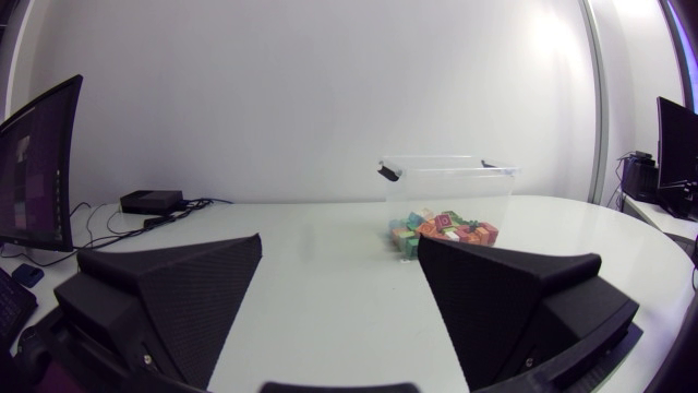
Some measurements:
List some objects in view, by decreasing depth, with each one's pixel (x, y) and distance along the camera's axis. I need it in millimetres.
1. black power adapter box: [149, 202]; 635 mm
2. colorful toy block: [483, 235]; 450 mm
3. colorful toy block: [411, 245]; 436 mm
4. colorful toy block: [428, 228]; 430 mm
5. colorful toy block: [444, 221]; 429 mm
6. clear plastic bin: [461, 199]; 416 mm

